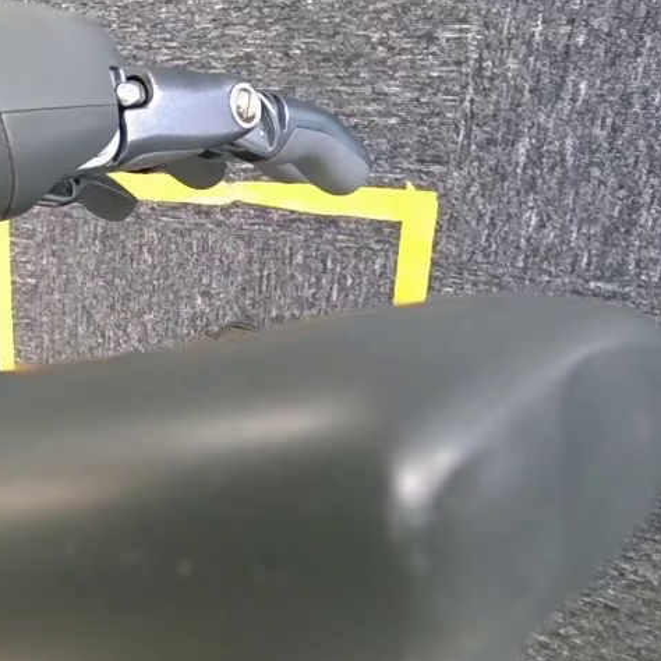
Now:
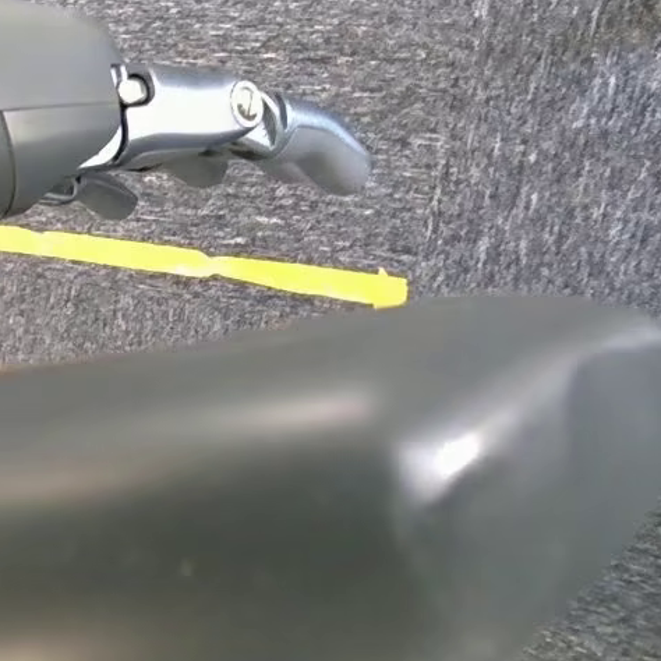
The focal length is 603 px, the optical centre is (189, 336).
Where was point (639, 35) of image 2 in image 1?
out of view
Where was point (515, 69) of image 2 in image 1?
out of view
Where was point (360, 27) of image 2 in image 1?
out of view
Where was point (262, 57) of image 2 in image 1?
out of view
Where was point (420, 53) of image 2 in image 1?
out of view
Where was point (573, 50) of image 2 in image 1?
out of view
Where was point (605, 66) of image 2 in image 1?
out of view
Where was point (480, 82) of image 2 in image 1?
out of view
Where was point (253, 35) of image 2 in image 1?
out of view
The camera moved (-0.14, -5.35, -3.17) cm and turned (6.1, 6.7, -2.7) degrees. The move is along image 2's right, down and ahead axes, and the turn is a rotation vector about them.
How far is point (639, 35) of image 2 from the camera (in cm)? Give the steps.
Match in image 1: out of view, so can't triangulate
Estimated depth ~ 53.2 cm
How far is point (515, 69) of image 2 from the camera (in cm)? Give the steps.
Match in image 1: out of view, so can't triangulate
Estimated depth ~ 56.9 cm
